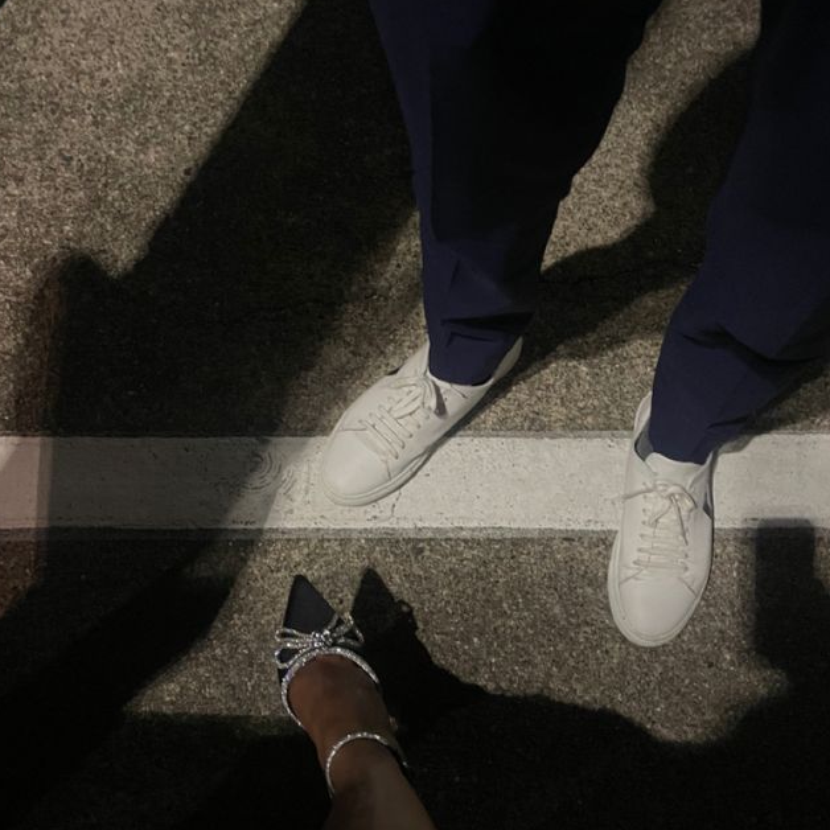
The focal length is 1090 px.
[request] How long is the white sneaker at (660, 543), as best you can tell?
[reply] 25.6 cm
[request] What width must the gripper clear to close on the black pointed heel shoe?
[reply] 9.0 cm
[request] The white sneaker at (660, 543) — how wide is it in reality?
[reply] 9.8 cm
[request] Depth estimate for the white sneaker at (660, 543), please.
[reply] 111.7 cm
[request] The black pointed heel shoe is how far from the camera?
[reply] 108.5 cm
